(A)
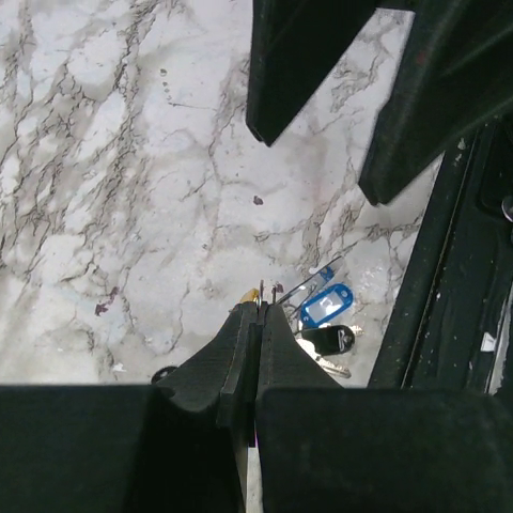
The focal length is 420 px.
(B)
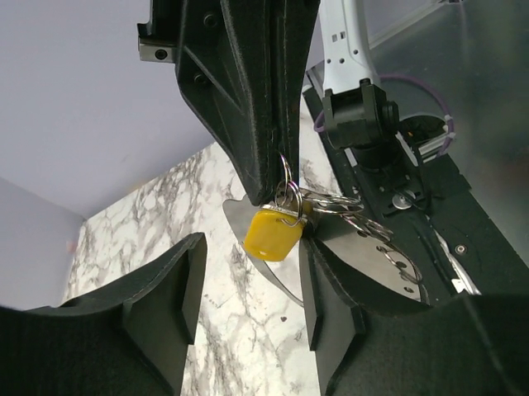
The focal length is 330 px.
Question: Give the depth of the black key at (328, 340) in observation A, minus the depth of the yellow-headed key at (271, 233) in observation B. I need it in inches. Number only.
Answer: 7.5

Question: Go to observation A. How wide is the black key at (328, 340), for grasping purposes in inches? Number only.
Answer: 0.9

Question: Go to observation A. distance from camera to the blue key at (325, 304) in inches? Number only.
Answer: 13.3

